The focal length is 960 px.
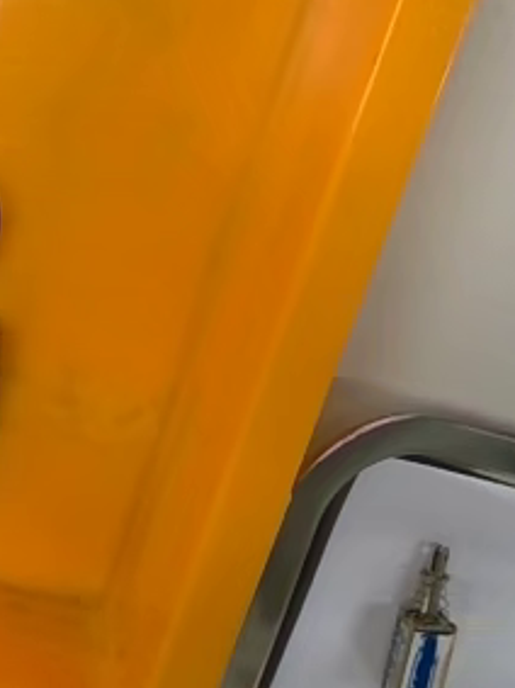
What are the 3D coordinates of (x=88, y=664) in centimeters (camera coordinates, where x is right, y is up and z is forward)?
(-4.7, -8.9, 25.7)

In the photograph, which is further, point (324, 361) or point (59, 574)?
point (59, 574)

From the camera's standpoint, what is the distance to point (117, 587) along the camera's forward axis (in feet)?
0.90

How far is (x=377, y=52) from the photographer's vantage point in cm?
18.8

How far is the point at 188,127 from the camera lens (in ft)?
0.82

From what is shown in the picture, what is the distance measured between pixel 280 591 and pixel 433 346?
8.4cm

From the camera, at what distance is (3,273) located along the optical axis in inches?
9.95

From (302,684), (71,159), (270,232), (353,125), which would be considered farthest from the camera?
(302,684)

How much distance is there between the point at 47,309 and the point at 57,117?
4.9 cm

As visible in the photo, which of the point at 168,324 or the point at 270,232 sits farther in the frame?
the point at 168,324

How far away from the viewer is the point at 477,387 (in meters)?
0.29

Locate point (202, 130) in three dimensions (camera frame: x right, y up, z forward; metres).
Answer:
(-0.014, 0.054, 0.252)

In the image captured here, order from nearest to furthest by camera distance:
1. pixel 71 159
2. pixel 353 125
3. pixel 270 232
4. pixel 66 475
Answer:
pixel 353 125
pixel 270 232
pixel 71 159
pixel 66 475

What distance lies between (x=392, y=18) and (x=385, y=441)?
0.11 m

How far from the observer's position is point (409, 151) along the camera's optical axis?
194 mm

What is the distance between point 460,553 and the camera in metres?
0.30

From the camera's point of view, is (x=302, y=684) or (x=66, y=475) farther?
(x=302, y=684)

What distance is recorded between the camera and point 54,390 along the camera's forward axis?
0.26 metres

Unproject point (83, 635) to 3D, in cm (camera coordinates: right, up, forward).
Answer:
(-5.0, -8.5, 27.0)

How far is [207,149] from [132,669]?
13.4cm

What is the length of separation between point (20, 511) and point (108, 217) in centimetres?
8.7

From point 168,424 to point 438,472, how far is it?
84 millimetres

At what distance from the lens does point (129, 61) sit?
245 millimetres
